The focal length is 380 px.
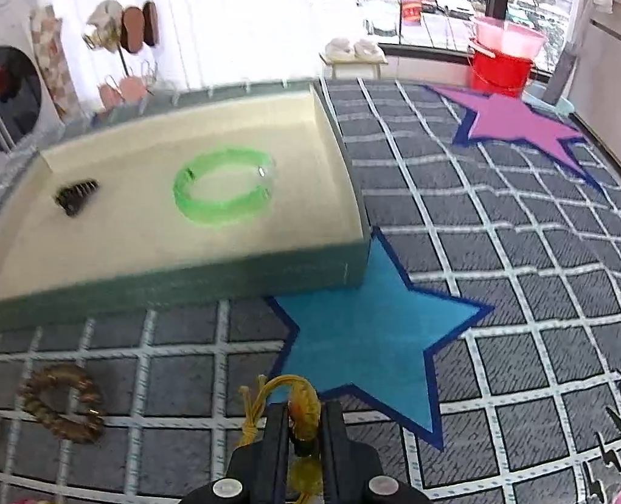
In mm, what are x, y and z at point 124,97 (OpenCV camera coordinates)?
(-871, -788, 1547)

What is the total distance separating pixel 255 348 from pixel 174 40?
74.20 inches

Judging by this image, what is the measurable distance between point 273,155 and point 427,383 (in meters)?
0.211

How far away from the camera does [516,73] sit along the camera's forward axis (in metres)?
1.449

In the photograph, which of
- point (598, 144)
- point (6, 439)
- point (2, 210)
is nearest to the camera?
point (6, 439)

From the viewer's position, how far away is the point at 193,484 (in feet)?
0.437

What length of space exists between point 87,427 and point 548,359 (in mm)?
243

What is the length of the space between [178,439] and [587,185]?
1.276 ft

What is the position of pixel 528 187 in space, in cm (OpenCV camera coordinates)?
(17.9, -6.1, 27.2)

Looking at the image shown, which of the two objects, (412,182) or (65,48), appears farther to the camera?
(65,48)

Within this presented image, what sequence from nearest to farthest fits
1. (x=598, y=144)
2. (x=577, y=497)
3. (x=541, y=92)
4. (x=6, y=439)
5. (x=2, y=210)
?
(x=577, y=497) → (x=6, y=439) → (x=2, y=210) → (x=598, y=144) → (x=541, y=92)

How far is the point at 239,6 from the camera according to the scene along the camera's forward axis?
1.464 meters

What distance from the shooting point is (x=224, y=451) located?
14.5cm

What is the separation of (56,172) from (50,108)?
162.5cm

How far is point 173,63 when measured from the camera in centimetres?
165.6

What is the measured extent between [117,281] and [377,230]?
15.7 centimetres

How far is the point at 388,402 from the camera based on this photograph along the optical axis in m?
0.159

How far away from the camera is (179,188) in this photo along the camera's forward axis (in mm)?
255

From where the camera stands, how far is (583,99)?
1474 mm

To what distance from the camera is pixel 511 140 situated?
327 millimetres

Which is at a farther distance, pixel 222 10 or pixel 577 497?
pixel 222 10

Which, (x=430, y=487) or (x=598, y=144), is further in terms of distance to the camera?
(x=598, y=144)

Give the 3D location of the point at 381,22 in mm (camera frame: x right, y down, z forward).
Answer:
(364, -1209, 1656)
